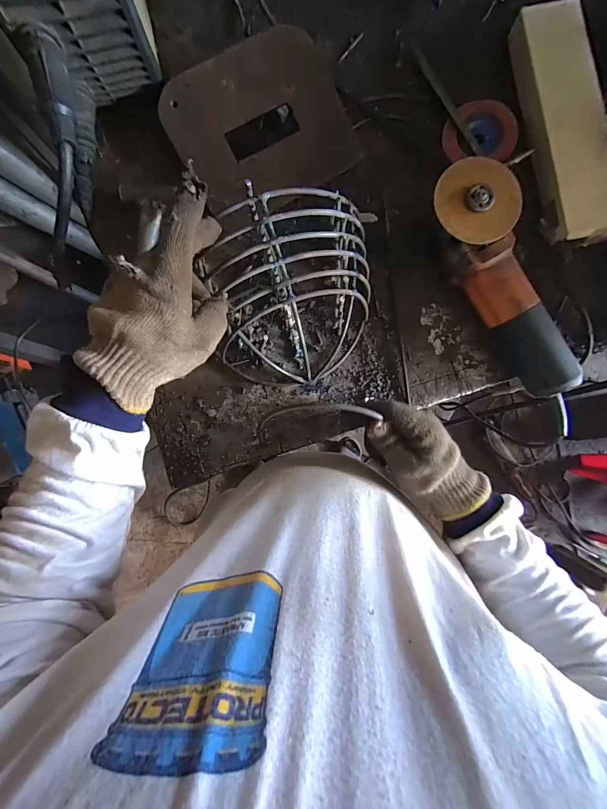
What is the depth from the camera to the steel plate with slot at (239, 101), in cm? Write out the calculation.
Edges: (182, 162), (335, 86)
True span parallel to the image plane ≈ 21.8 cm
Span in pixels = √((335 - 182)² + (162 - 86)²) = 171 px
Focal length ≈ 340 px
Depth = focal length × true span / span in pixels = 340 × 21.8 / 171 = 43.3 cm
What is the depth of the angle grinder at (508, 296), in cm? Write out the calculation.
Edges: (461, 158), (541, 397)
True span parallel to the image plane ≈ 30.7 cm
Span in pixels = √((541 - 461)² + (397 - 158)²) = 252 px
Depth = focal length × true span / span in pixels = 340 × 30.7 / 252 = 41.4 cm
